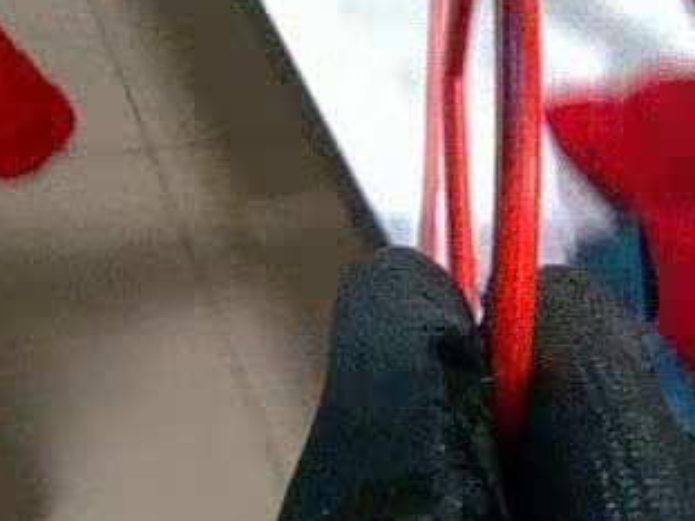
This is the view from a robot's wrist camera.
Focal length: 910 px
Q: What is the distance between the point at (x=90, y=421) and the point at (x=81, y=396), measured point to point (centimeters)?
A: 2.9 cm or so.
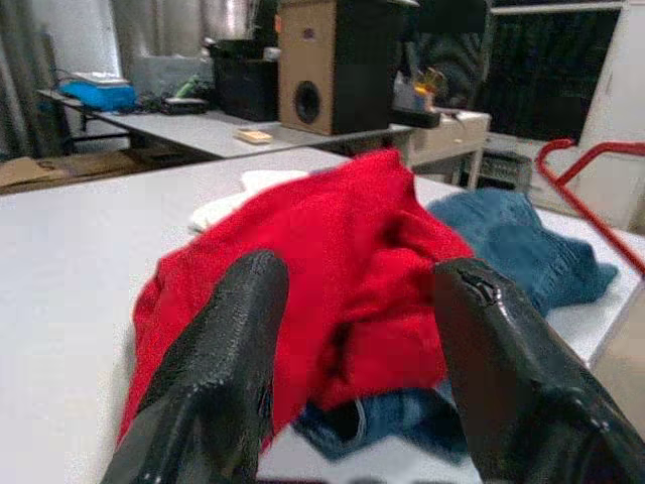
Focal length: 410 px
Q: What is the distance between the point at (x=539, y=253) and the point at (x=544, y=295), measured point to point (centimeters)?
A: 4.0 cm or so.
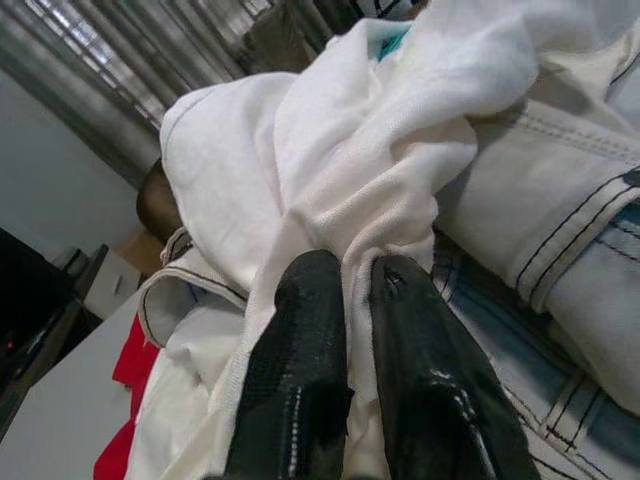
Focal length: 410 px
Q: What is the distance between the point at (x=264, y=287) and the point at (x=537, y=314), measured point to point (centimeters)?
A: 9.0 cm or so.
